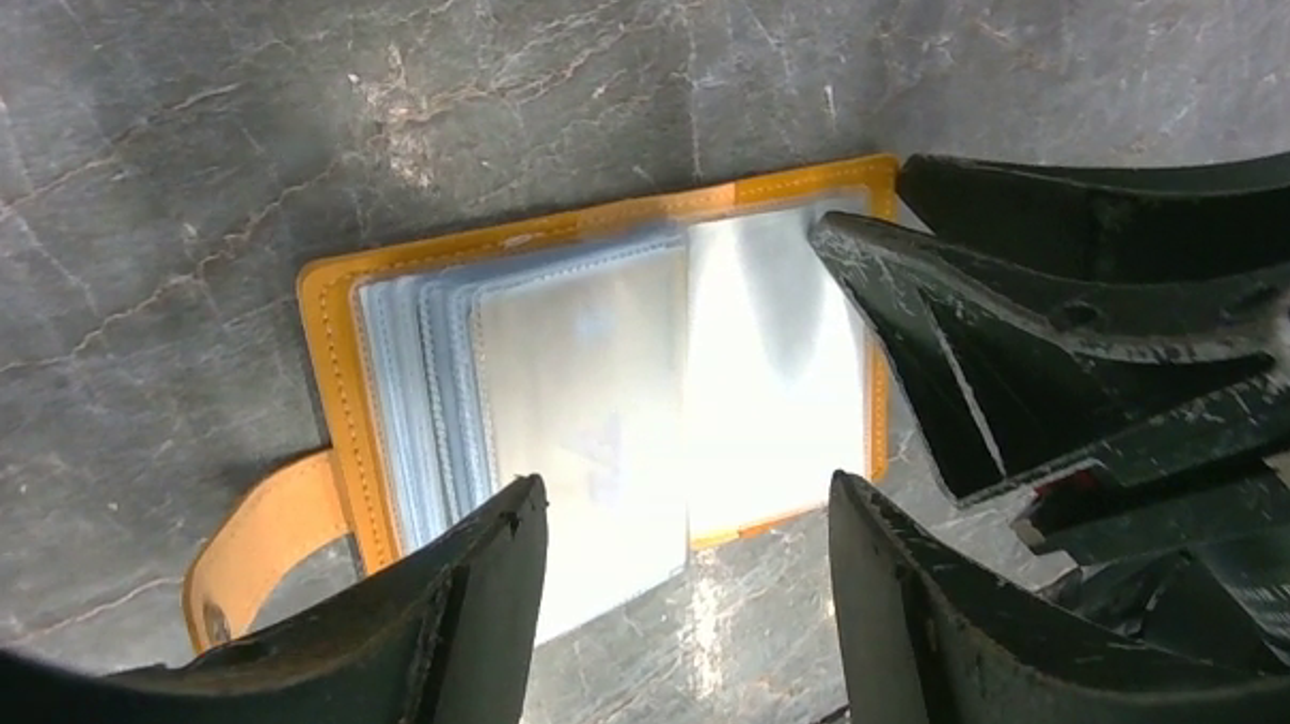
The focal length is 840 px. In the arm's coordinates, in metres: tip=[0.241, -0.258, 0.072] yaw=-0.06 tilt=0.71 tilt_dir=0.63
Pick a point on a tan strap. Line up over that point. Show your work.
Tan strap: pixel (291, 513)
Where the gripper would land: (569, 402)
Offset right in the picture ≈ -0.058 m
Offset up in the picture ≈ -0.016 m
Picture right, in the arm's axes = (cos(yaw), sin(yaw)) = (cos(-0.06), sin(-0.06)) = (0.998, -0.060)
Picture up, in the arm's axes = (-sin(yaw), cos(yaw)) = (0.060, 0.998)
Move = offset right * picture right + offset up * picture up = -0.058 * (0.998, -0.060) + (-0.016) * (0.060, 0.998) = (-0.059, -0.012) m
New position = tip + move = (0.241, -0.258) + (-0.059, -0.012) = (0.182, -0.270) m
Distance to move = sqrt((-0.059)^2 + (-0.012)^2) = 0.060 m
Lined up before the move (within 0.02 m)? 0.060 >= 0.02, so no
